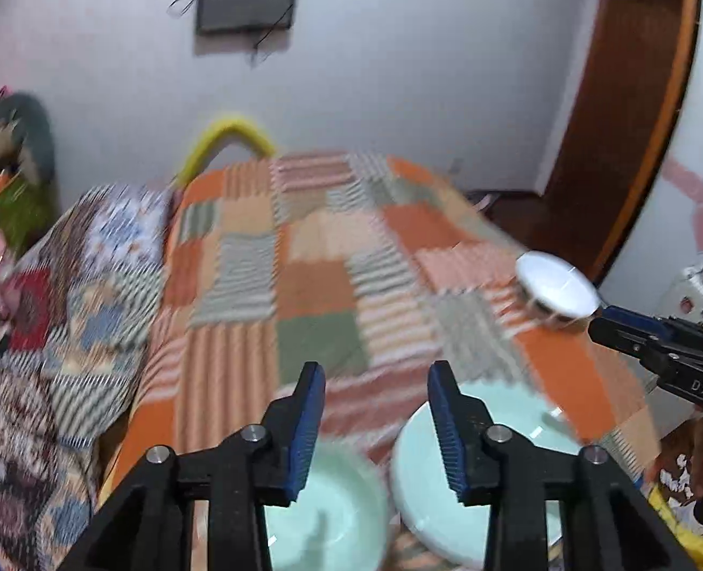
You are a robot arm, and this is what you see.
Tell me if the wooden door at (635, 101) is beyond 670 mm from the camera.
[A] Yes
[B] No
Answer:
[A] Yes
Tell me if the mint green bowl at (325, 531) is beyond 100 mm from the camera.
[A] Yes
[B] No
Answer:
[A] Yes
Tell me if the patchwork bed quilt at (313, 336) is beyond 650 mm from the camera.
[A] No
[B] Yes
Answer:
[A] No
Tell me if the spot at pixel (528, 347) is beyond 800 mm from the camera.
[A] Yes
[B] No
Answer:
[B] No
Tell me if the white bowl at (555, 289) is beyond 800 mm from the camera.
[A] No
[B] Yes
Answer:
[A] No
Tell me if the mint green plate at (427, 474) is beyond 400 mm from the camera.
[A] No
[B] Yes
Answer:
[A] No
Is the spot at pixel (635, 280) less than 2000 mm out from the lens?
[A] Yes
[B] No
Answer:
[A] Yes
